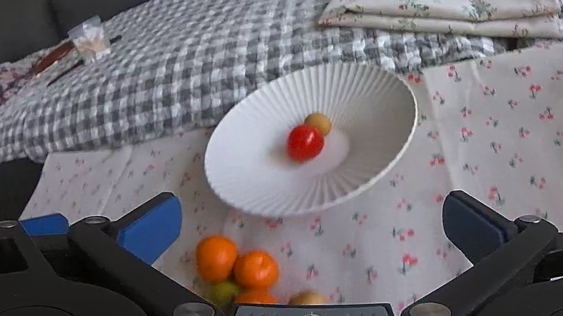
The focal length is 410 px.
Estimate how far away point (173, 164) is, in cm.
47.4
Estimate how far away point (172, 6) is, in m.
0.862
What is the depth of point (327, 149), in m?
0.414
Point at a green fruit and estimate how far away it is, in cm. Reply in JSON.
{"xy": [225, 292], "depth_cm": 28.2}
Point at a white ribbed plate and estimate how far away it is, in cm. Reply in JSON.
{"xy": [366, 97], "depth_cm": 42.5}
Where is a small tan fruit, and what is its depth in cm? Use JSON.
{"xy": [318, 123], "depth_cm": 41.9}
